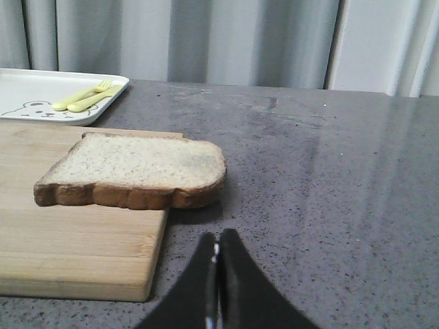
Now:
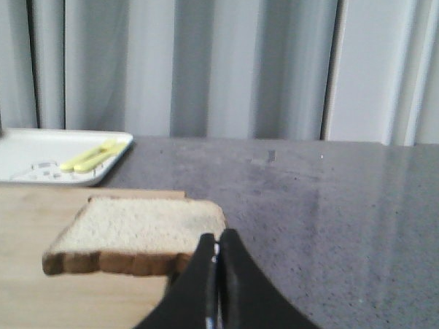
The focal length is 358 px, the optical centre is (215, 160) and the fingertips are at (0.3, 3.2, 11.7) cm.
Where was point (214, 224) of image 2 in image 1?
[213, 163]
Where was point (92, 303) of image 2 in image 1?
[85, 232]
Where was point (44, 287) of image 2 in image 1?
[36, 216]
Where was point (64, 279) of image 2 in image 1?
[57, 209]
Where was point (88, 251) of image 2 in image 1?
[82, 183]
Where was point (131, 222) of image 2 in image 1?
[127, 159]
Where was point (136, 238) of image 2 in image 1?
[132, 173]
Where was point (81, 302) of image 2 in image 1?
[74, 231]
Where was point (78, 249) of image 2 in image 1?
[71, 182]
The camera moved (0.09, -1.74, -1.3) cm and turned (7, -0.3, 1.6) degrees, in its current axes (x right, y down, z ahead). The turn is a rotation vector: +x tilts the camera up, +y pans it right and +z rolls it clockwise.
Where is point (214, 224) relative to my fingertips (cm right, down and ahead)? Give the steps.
In image 1: (213, 163)
Lens distortion: small
Corrected for the turn = (213, 163) rotated by (-7, 0.3, -1.6) degrees = (216, 207)
Parallax in y = 207 − 224 = -17 px
Pixels from centre = 207 − 160 = 47 px
Depth = (focal length × move down − pixels from centre × move ahead) / parallax = (358 × (-1.74) − 47 × (-1.3)) / (-17) = (-622.92 − (-61.1)) / (-17) = -561.82 / (-17) = 33.0 cm
Right of the camera = (x − centre x) × depth / focal length = (214 − 215) × 33.0 / 358 = -0.1 cm
Down from the camera = (y − centre y) × depth / focal length = (224 − 160) × 33.0 / 358 = 5.9 cm
Offset = (right, down, depth) − fingertips = (-0.1, 5.9, 33.0) − (0.3, 3.2, 11.7) = (-0.4, 2.7, 21.3) cm
Is that point where the fingertips would close? no
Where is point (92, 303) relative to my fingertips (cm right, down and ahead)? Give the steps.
In image 1: (85, 232)
Lens distortion: small, but the shift is too small to rely on once the turn is undone
Estimated depth ≈ 24.5 cm
Right of the camera = (x − centre x) × depth / focal length = (92 − 215) × 24.5 / 358 = -8.4 cm
Down from the camera = (y − centre y) × depth / focal length = (303 − 160) × 24.5 / 358 = 9.8 cm
Offset = (right, down, depth) − fingertips = (-8.4, 9.8, 24.5) − (0.3, 3.2, 11.7) = (-8.7, 6.6, 12.8) cm
Is that point where the fingertips would close? no
